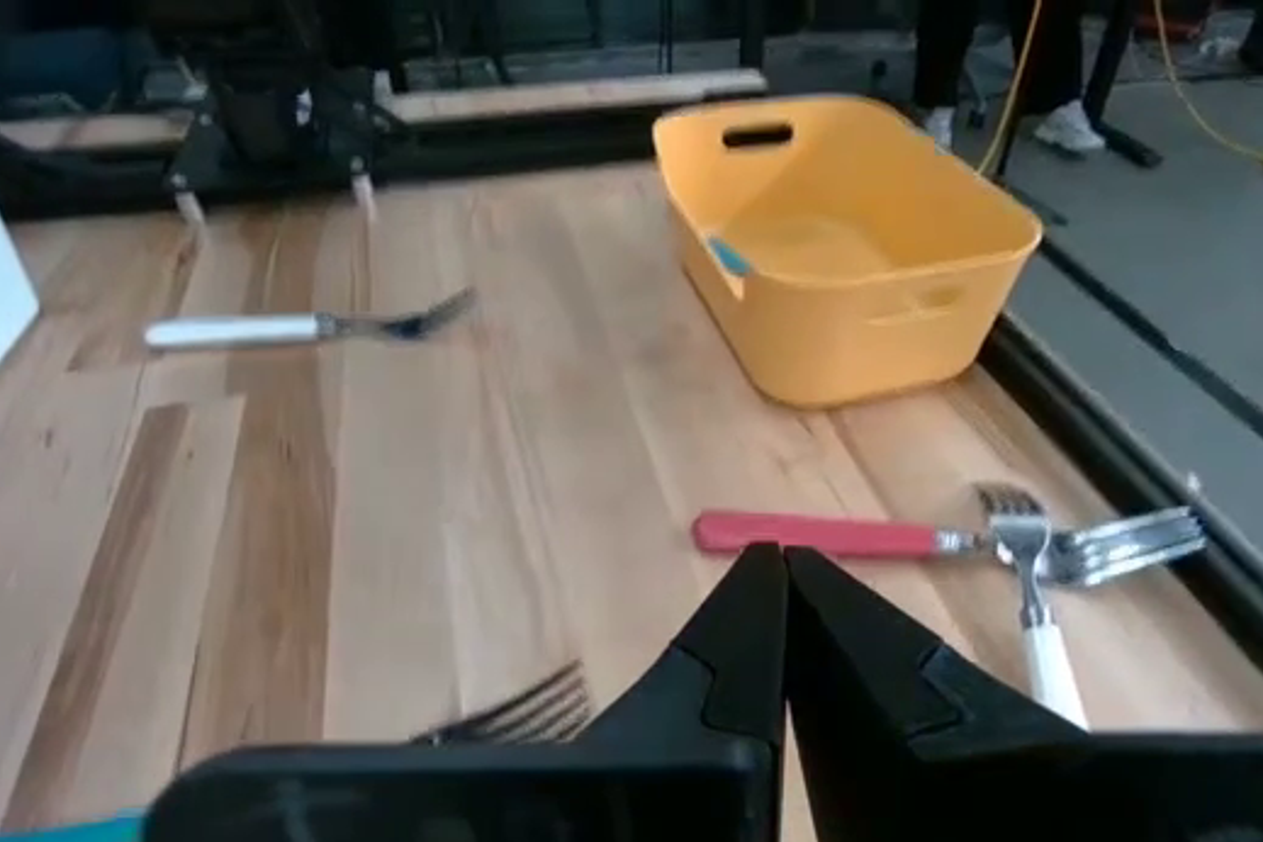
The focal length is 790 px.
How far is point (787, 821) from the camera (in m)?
0.240
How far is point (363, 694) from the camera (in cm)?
26.6
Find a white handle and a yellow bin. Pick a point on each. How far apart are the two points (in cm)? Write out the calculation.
White handle: pixel (293, 327), depth ≈ 41.4 cm
Yellow bin: pixel (855, 247), depth ≈ 49.5 cm
Gap across the image ≈ 31.6 cm
Depth gap = 49.5 − 41.4 = 8.1 cm
Straight-line distance = √(gap across the image² + depth gap²) = √(31.6² + 8.1²) = 32.6 cm
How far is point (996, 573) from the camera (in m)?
0.313
